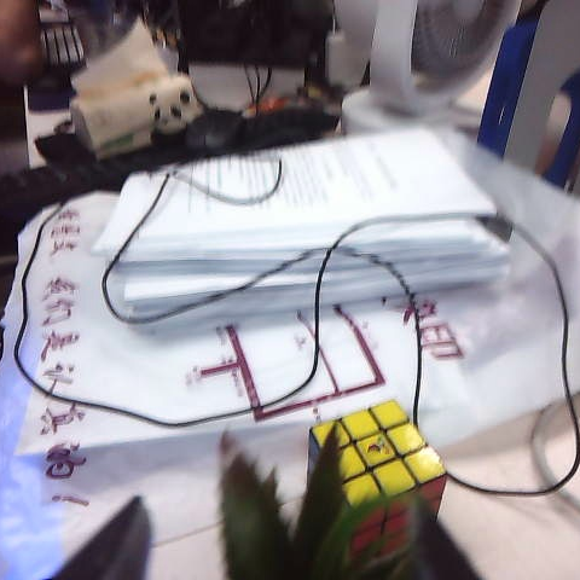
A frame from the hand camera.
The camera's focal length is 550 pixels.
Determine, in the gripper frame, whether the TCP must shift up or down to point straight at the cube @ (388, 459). down
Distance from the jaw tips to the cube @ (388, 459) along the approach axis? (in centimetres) 14.4
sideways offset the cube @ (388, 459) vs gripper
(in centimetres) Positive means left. -3.8
